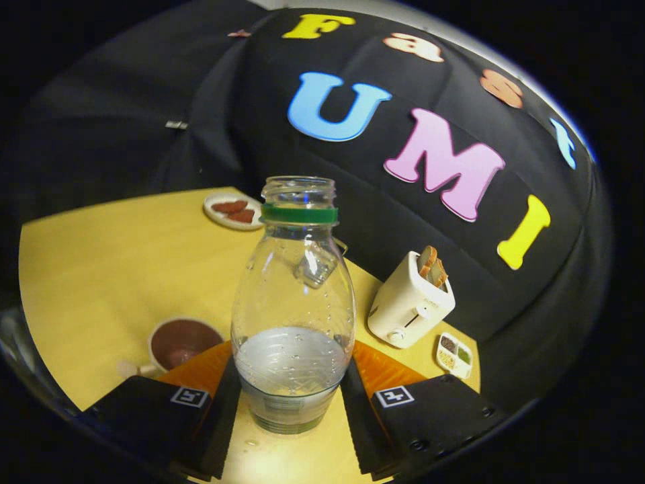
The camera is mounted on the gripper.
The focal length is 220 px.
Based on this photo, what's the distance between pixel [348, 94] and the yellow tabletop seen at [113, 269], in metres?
0.84m
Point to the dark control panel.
This image doesn't seem to have a dark control panel in it.
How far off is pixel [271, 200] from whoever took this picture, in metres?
0.09m
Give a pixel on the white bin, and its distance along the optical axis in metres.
I don't see a white bin.
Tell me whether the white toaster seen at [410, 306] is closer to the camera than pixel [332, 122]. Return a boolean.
true
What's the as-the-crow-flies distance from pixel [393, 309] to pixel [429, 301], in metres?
0.07m
